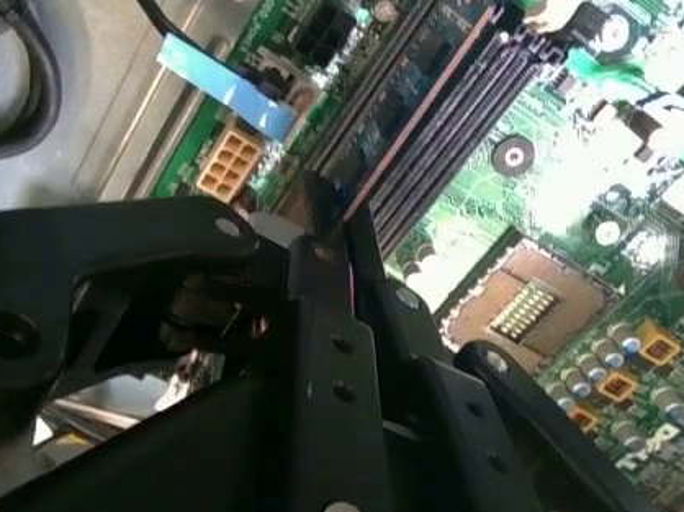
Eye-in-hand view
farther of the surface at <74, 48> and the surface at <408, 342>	surface at <74, 48>
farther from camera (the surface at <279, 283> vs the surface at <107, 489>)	surface at <279, 283>
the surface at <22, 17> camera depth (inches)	6.1
